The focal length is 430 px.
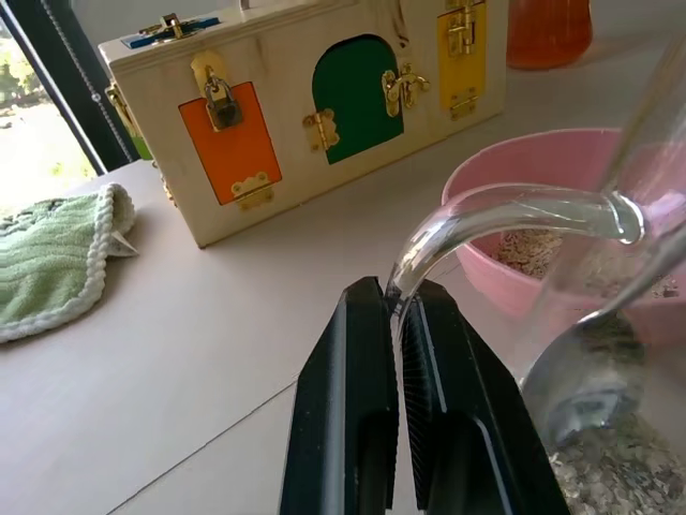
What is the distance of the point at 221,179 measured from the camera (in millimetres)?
272

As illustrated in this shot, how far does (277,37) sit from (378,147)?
10.7cm

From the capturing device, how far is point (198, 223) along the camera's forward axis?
0.280 metres

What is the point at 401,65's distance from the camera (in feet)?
0.965

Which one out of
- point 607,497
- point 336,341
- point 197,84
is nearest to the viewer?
point 336,341

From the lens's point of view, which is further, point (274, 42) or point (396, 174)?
point (396, 174)

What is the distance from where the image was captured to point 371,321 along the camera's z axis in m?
0.074

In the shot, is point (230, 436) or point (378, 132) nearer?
point (230, 436)

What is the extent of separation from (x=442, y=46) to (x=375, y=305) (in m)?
0.288

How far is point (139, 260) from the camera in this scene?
0.291m

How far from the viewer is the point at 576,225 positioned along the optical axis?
0.277ft

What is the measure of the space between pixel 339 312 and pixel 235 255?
209mm

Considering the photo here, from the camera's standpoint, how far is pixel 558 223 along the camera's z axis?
0.275 feet

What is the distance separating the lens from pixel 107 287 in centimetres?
27.7

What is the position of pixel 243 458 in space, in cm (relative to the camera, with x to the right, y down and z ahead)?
(-3.8, 7.7, 16.2)

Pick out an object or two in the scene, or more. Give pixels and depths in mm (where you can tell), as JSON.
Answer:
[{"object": "oatmeal", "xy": [616, 472], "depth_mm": 119}, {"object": "spoon", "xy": [584, 370]}, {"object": "pink bowl", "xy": [536, 161]}, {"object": "glass mug", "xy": [600, 355]}]

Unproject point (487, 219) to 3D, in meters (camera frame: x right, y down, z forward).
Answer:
(0.028, -0.008, 0.081)

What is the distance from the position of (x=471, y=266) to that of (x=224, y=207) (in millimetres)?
174
